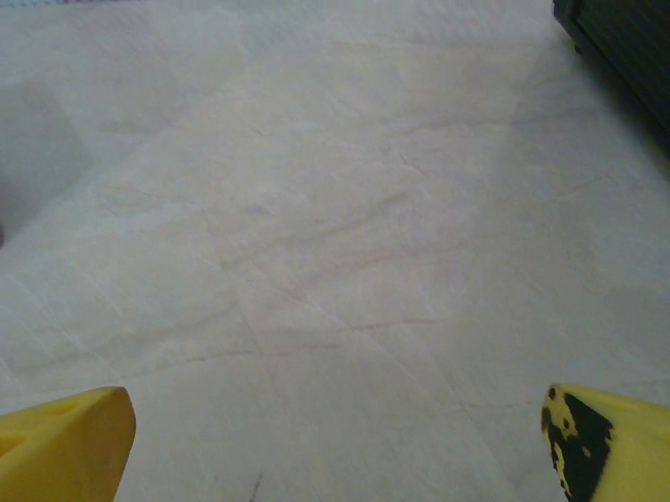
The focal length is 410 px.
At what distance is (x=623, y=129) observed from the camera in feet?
0.728

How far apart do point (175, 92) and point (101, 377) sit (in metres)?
0.195

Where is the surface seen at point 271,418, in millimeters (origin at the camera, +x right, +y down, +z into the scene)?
(-21, 59, 145)

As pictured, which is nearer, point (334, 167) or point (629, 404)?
point (629, 404)

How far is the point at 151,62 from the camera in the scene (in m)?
0.302

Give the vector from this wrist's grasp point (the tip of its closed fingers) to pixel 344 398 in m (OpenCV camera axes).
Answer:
(0.004, 0.018, 0.055)

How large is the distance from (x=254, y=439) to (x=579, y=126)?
9.01 inches

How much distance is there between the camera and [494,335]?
6.21 inches

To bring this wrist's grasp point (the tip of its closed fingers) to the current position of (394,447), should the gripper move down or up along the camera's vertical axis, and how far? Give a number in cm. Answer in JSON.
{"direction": "down", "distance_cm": 3.0}

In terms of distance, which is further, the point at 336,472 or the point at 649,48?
the point at 649,48

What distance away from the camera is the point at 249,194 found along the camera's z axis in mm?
212

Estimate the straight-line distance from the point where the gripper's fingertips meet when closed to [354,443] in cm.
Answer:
5.5

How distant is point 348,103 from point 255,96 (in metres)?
0.061

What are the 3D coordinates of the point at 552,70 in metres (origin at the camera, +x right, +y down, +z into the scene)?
(0.141, -0.116, 0.259)

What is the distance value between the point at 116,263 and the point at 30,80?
206 millimetres

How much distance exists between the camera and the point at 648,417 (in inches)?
2.83

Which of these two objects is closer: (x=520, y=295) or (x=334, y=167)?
(x=520, y=295)

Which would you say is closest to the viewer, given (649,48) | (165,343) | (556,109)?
(165,343)

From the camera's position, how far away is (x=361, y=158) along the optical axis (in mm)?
222

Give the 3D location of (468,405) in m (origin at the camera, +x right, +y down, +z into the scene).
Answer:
(0.048, 0.053, 0.143)

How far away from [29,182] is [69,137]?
40 mm

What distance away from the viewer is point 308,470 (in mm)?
135

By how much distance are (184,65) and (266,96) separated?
8.0 cm

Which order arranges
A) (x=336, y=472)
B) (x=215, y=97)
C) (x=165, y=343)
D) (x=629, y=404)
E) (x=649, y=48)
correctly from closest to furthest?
(x=629, y=404), (x=336, y=472), (x=165, y=343), (x=649, y=48), (x=215, y=97)

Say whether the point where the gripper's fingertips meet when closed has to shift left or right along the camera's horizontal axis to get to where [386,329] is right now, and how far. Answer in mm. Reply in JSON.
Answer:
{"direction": "right", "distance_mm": 21}

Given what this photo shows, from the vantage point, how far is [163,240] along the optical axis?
0.648ft

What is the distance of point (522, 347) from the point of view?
0.154m
